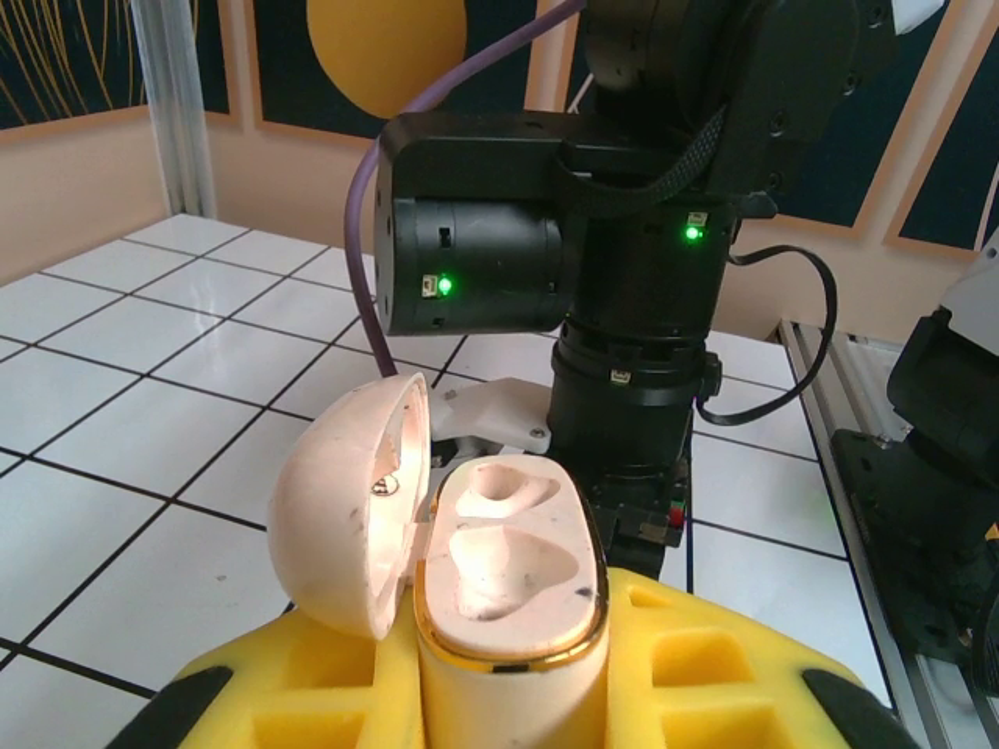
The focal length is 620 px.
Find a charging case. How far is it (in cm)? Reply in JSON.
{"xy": [504, 570], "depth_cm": 7.7}
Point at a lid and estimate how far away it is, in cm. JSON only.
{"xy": [351, 484], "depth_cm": 6.7}
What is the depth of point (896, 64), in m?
0.540
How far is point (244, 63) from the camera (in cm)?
69.1
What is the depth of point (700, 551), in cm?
37.3
